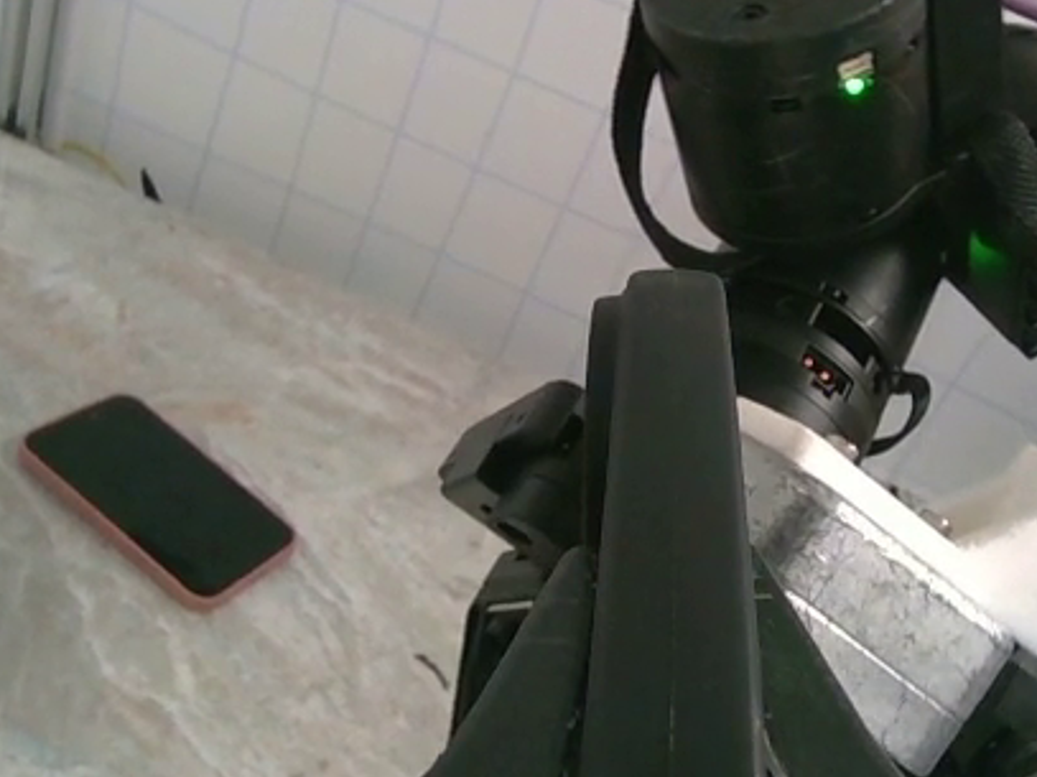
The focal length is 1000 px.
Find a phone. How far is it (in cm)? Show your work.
Pixel: (115, 462)
Endpoints: (115, 544), (197, 449)
Apparent span = √((197 − 115)² + (544 − 449)²) = 125 px
Actual span ≈ 7.2 cm
Distance from the camera = focal length × actual span / apparent span = 1000 × 7.2 / 125 = 57.6 cm
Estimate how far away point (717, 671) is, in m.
0.069
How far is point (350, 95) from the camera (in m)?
0.798
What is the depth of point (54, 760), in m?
0.424
